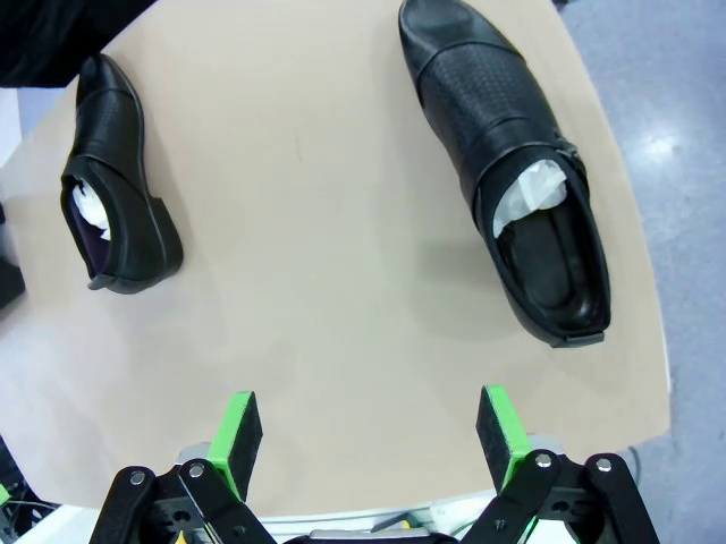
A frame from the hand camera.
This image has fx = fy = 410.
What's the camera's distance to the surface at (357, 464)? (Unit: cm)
It's roughly 38.3 cm from the lens.
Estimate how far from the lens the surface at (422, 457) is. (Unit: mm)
It's about 364 mm away.
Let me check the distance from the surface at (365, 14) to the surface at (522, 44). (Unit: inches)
roughly 5.1 in
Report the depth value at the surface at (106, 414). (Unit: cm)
Estimated at 47.3 cm.
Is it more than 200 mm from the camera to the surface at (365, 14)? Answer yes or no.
Yes
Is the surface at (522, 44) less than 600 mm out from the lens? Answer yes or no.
Yes
